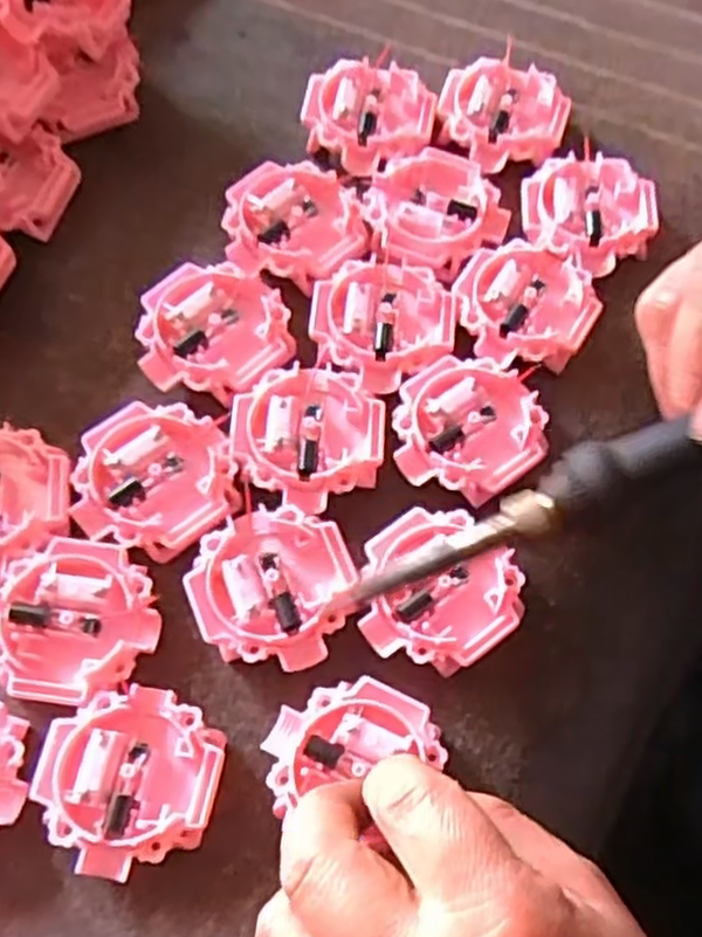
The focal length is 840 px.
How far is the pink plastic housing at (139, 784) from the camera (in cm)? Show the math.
Opposite edges: (126, 690), (126, 882)
True size ≈ 5.9 cm
Size in pixels = 882 − 690 = 192 px
Distance from the camera = focal length × true size / size in pixels = 840 × 5.9 / 192 = 25.8 cm
